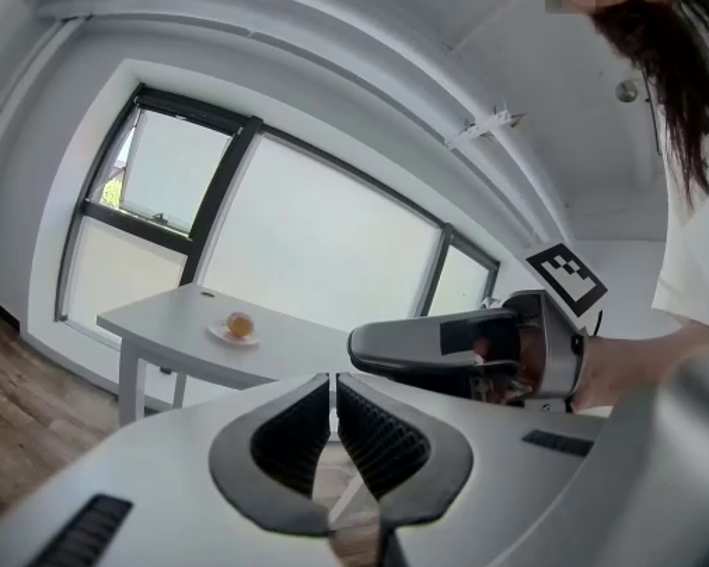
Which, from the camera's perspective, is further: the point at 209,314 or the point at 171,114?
the point at 171,114

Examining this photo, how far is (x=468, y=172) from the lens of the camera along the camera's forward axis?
1.286m

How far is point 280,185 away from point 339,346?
41.02 inches

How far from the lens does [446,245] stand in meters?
1.714

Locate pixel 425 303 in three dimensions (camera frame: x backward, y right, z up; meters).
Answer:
(-1.693, 0.576, -0.162)

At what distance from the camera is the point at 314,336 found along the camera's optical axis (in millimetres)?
807

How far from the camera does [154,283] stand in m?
0.973

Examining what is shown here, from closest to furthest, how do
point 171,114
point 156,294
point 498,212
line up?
point 156,294, point 171,114, point 498,212

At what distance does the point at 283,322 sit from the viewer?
0.825 meters

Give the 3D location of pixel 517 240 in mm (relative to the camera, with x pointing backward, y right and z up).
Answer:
(-1754, 1571, 392)

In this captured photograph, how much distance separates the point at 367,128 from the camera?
104.1cm

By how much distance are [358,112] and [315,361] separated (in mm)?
1288

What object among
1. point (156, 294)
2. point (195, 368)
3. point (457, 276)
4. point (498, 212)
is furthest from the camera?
point (457, 276)

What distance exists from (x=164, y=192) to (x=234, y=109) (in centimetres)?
69.8

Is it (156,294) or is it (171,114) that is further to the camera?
(171,114)

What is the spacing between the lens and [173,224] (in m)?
1.038

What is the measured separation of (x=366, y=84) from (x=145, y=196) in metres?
1.520

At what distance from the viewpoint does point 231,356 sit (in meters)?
0.416

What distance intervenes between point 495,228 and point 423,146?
0.928 metres

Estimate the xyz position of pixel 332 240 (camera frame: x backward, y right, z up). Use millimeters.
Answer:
(-1396, -145, 293)

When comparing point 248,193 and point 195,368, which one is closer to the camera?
point 195,368

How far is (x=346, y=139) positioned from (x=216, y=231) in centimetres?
94.0

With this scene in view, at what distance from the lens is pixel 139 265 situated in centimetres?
91.8
